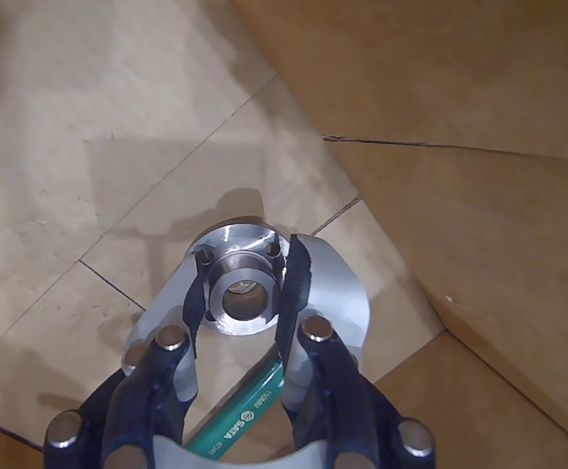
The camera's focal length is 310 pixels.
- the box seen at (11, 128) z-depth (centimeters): 9.8
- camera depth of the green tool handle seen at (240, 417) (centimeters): 15.8
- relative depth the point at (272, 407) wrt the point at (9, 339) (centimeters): 5.6
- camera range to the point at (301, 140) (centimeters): 13.1
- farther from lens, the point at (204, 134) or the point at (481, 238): point at (204, 134)
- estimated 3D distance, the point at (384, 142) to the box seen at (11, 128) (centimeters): 12.5
